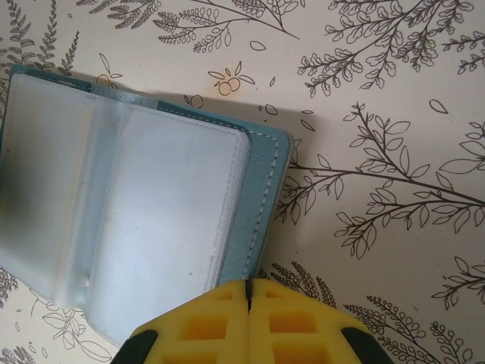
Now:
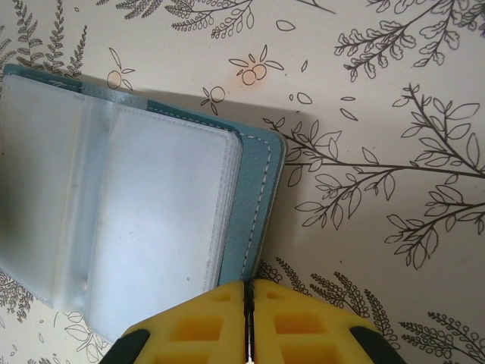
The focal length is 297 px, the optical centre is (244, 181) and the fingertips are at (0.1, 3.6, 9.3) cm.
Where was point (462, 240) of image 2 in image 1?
[395, 234]
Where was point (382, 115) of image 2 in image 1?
[334, 127]
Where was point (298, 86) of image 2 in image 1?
[267, 98]
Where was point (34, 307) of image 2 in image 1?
[12, 297]
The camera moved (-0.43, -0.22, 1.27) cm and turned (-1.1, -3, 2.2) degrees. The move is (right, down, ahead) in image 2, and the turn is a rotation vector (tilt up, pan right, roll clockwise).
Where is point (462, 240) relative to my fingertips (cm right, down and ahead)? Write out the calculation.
Match in image 1: (395, 234)
Lens distortion: small
With the camera's turn undone = (395, 234) rotated by (1.1, 3, -2.2) degrees = (417, 223)
Parallax in x = 417 - 462 = -45 px
Pixels from centre = 417 - 244 = 173 px
Depth = (focal length * move right - pixels from centre * move ahead) / parallax = (297 * (-0.43) - 173 * 1.27) / (-45) = (-127.71 - 219.71) / (-45) = -347.42 / (-45) = 7.7 cm
Right of the camera = (x - centre x) * depth / focal length = (462 - 244) * 7.7 / 297 = 5.7 cm
Down from the camera = (y - centre y) * depth / focal length = (240 - 181) * 7.7 / 297 = 1.5 cm
Offset = (right, down, depth) - fingertips = (5.7, 1.5, 7.7) - (0.1, 3.6, 9.3) = (5.6, -2.1, -1.6) cm
Between the fingers? no
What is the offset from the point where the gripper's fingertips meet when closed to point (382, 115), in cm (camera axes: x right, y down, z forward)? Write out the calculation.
Match in image 1: (334, 127)
Lens distortion: small
With the camera's turn undone = (334, 127) rotated by (1.1, 3, -2.2) degrees = (349, 116)
Parallax in x = 349 - 382 = -33 px
Pixels from centre = 349 - 244 = 105 px
Depth = (focal length * move right - pixels from centre * move ahead) / parallax = (297 * (-0.43) - 105 * 1.27) / (-33) = (-127.71 - 133.35) / (-33) = -261.06 / (-33) = 7.9 cm
Right of the camera = (x - centre x) * depth / focal length = (382 - 244) * 7.9 / 297 = 3.7 cm
Down from the camera = (y - centre y) * depth / focal length = (115 - 181) * 7.9 / 297 = -1.8 cm
Offset = (right, down, depth) - fingertips = (3.7, -1.8, 7.9) - (0.1, 3.6, 9.3) = (3.6, -5.4, -1.4) cm
Between the fingers? no
